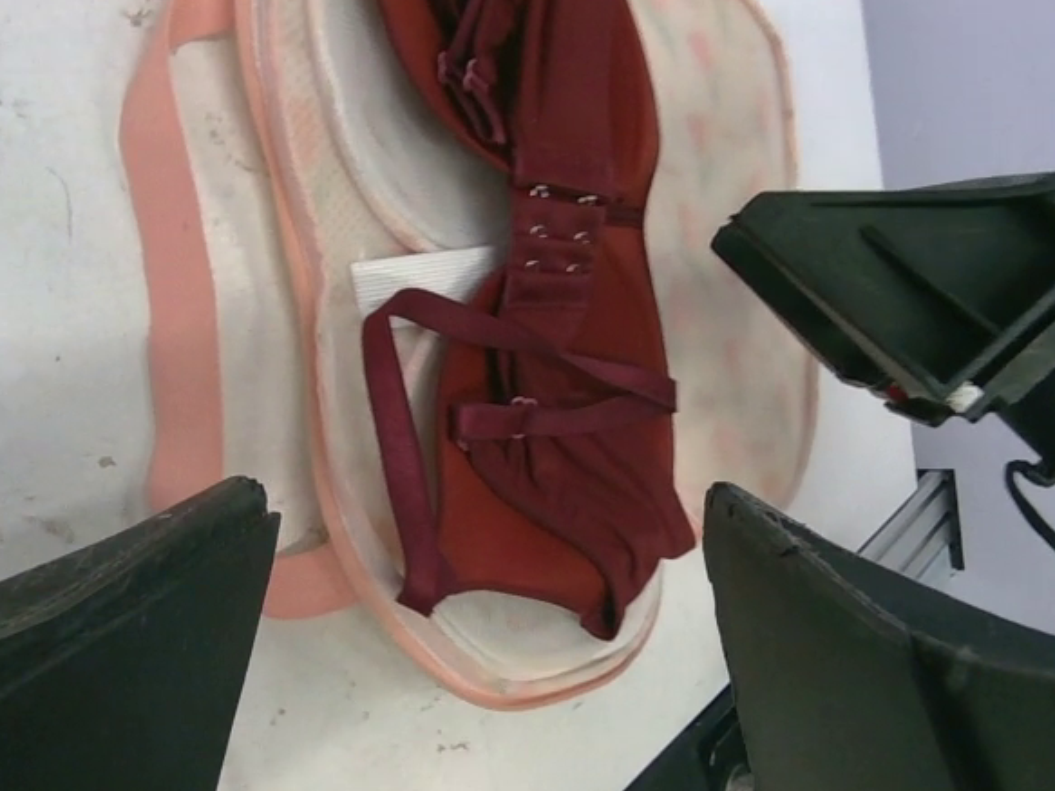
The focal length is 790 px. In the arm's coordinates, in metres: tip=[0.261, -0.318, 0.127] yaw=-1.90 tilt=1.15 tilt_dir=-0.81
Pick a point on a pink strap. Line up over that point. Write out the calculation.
Pink strap: pixel (308, 587)
Spot straight below the gripper: (215, 476)
Error right in the picture ≈ 0.030 m
Error up in the picture ≈ -0.036 m
Picture right, in the arm's axes = (cos(yaw), sin(yaw)) = (cos(-1.90), sin(-1.90)) = (-0.323, -0.946)
Picture up, in the arm's axes = (-sin(yaw), cos(yaw)) = (0.946, -0.323)
Move = error right × picture right + error up × picture up = 0.030 × (-0.323, -0.946) + (-0.036) × (0.946, -0.323) = (-0.044, -0.017) m
New position = tip + move = (0.261, -0.318) + (-0.044, -0.017) = (0.217, -0.335) m
Length of the move = √((-0.044)² + (-0.017)²) = 0.047 m
Lined up already (within 0.02 m)? 0.047 ≥ 0.02, so no
